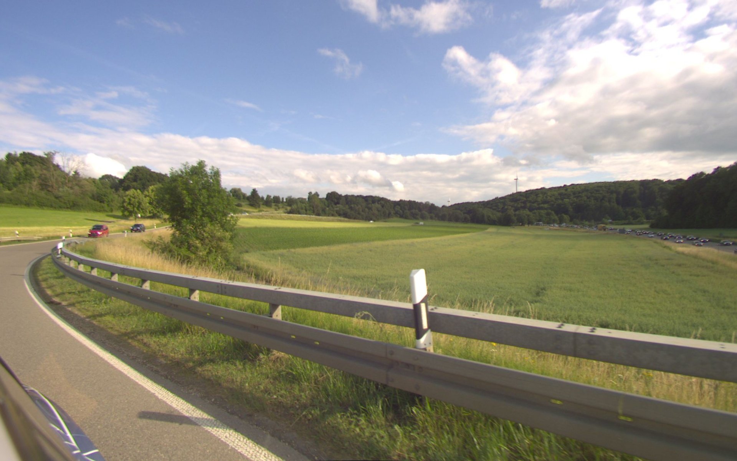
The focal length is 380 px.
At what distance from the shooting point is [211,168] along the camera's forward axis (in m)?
26.8

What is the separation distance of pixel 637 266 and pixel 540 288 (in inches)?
1020

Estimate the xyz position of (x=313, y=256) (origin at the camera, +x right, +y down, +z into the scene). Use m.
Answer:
(-7.72, 4.15, 59.57)

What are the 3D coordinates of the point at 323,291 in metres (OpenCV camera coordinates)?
(-3.31, 5.18, 32.60)

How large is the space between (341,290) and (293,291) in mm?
4368

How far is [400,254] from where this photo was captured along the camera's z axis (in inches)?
2875

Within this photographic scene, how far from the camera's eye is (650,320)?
941 inches

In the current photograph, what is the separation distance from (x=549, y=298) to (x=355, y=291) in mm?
17018

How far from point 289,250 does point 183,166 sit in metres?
47.4

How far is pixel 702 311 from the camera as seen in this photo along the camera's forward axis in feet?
90.5

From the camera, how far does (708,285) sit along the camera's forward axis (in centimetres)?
3768

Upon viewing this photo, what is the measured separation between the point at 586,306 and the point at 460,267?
1164 inches

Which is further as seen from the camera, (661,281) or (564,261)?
(564,261)

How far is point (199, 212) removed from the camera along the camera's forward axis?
24.5 meters

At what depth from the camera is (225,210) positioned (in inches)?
1018

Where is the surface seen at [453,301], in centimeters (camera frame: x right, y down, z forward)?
(743, 574, 3134)

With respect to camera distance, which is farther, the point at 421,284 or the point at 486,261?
the point at 486,261

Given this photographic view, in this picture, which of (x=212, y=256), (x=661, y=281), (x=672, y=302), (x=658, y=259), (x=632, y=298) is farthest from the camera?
(x=658, y=259)

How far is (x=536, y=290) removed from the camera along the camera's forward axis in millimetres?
39520

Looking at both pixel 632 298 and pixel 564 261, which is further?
pixel 564 261

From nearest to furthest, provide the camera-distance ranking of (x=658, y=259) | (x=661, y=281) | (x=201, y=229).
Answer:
(x=201, y=229), (x=661, y=281), (x=658, y=259)

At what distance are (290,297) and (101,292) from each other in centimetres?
2447

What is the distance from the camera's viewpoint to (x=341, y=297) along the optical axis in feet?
101
